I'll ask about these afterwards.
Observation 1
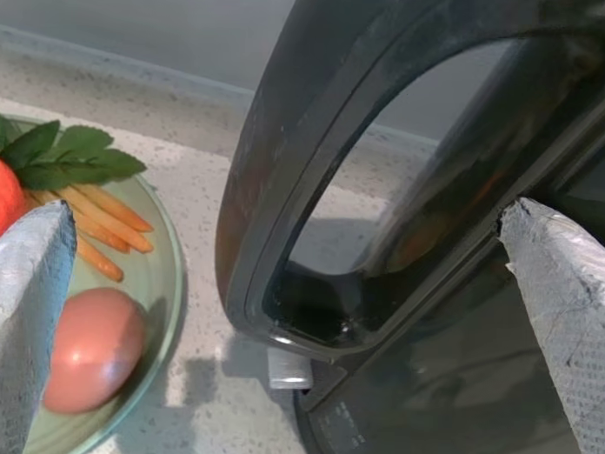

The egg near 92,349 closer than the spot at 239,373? yes
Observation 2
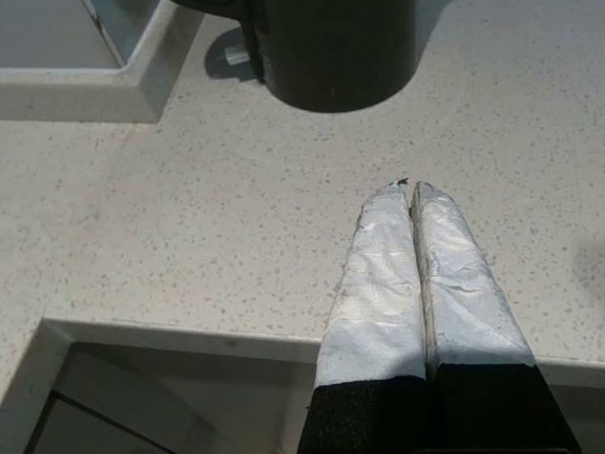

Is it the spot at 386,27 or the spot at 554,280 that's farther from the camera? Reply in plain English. The spot at 386,27 is deeper.
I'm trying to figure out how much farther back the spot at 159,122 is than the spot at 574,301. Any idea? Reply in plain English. by 14.0 centimeters
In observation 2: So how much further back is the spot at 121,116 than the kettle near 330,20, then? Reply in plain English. My estimate is 9.3 centimeters.
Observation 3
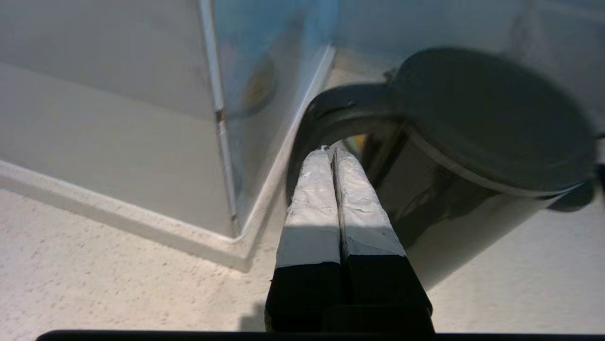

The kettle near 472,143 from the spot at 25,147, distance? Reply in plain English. Around 38.2 centimeters.
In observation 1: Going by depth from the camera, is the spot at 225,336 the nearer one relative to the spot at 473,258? no
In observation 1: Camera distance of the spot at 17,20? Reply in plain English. About 31.3 centimeters from the camera.
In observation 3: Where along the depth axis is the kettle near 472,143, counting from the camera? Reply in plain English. Close to 15.2 centimeters.
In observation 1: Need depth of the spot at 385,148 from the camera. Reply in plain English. 33.6 centimeters.
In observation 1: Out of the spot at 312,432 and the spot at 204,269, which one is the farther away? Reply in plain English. The spot at 204,269, by depth.
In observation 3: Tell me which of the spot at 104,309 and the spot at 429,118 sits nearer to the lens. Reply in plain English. That's the spot at 429,118.
